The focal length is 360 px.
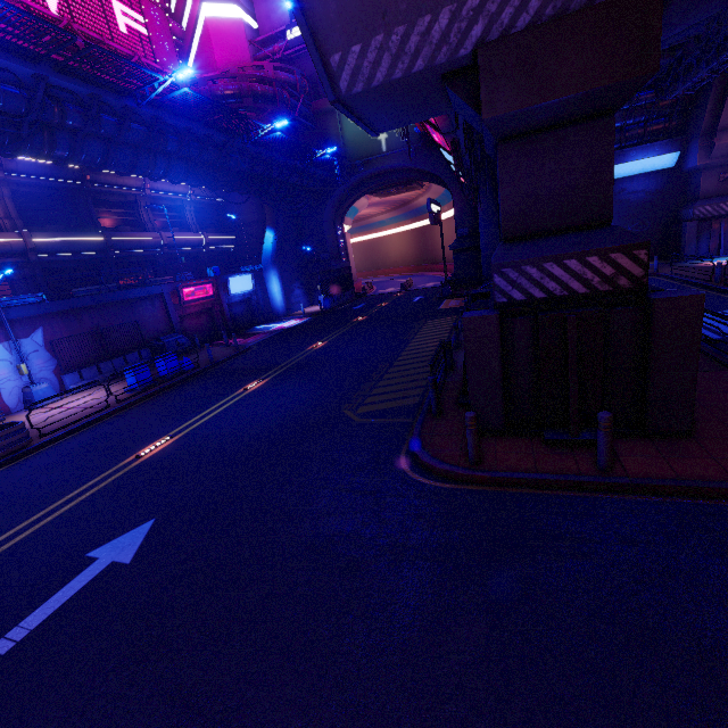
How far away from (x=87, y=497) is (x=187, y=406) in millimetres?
5647

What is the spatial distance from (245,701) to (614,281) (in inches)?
338

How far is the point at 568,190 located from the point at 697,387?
5.79 m

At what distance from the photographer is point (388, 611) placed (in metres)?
4.73

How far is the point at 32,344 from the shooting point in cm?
1780

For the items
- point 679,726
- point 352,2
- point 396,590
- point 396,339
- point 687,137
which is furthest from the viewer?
point 687,137

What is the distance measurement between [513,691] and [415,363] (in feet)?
37.7

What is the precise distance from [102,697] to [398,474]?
17.3 ft

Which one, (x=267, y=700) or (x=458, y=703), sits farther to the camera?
(x=267, y=700)

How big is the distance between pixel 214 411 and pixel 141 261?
23771 millimetres

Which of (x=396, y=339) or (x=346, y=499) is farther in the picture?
(x=396, y=339)

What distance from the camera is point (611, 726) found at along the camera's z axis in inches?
131

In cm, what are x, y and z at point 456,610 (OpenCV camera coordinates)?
(117, 311, 460)

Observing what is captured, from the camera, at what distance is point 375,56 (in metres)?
6.79

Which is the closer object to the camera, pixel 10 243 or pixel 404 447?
pixel 404 447

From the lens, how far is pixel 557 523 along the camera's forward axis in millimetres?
5656

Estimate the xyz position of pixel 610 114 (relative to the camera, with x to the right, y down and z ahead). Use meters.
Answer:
(4.41, -4.47, 6.52)

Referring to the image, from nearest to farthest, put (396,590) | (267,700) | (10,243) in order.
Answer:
(267,700) < (396,590) < (10,243)

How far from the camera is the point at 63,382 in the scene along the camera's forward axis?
18953 mm

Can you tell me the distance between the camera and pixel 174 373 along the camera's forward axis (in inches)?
735

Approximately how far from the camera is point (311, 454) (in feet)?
29.6

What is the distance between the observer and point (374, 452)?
8609mm

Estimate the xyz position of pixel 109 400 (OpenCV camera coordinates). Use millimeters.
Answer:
(-11295, 1642, 16172)
